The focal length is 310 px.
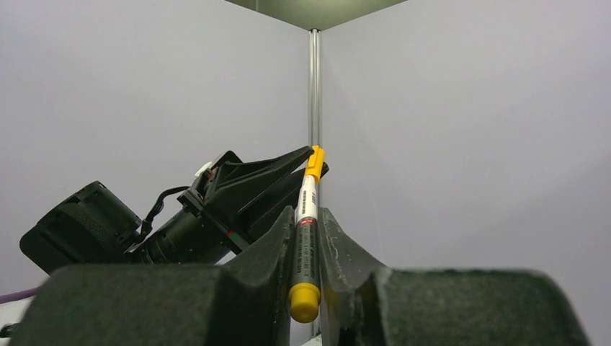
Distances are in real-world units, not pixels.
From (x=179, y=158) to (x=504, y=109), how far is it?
69.0 centimetres

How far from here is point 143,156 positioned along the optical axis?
63.1 cm

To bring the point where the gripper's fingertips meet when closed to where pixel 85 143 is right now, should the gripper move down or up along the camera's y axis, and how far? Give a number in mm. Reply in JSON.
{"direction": "up", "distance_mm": 78}

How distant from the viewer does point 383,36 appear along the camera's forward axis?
31.63 inches

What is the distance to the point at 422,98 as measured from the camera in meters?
0.74

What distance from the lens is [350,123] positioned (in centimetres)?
89.0

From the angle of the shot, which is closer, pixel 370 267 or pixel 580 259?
pixel 370 267

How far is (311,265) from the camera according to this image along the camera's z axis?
10.8 centimetres

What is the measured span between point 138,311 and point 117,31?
29.00 inches

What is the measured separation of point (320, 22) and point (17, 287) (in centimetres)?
117.2

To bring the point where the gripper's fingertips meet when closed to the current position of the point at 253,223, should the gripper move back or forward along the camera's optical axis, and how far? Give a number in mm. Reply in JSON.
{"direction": "forward", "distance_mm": 90}

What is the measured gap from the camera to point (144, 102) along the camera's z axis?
2.080 ft

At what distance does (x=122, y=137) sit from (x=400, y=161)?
62.7cm

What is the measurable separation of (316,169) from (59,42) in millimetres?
605

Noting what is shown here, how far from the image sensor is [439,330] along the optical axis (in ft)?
0.10

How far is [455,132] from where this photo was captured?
2.275ft

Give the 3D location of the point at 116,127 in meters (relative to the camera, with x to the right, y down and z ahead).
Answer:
(-0.373, -0.094, 0.599)

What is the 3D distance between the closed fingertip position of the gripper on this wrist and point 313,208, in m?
0.005

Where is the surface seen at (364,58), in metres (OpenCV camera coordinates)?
(0.153, -0.320, 0.845)

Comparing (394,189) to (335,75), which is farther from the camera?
(335,75)

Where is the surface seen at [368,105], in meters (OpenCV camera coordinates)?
(0.163, -0.193, 0.846)

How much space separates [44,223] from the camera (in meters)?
0.23

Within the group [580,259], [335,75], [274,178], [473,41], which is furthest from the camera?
[335,75]

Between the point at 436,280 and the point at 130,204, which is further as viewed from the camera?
the point at 130,204

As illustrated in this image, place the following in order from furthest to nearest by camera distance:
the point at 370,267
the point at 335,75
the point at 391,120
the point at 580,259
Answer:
the point at 335,75
the point at 391,120
the point at 580,259
the point at 370,267

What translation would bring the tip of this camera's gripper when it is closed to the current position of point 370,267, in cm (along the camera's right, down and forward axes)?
(1.7, 0.5, -7.1)

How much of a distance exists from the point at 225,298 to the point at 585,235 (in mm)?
724
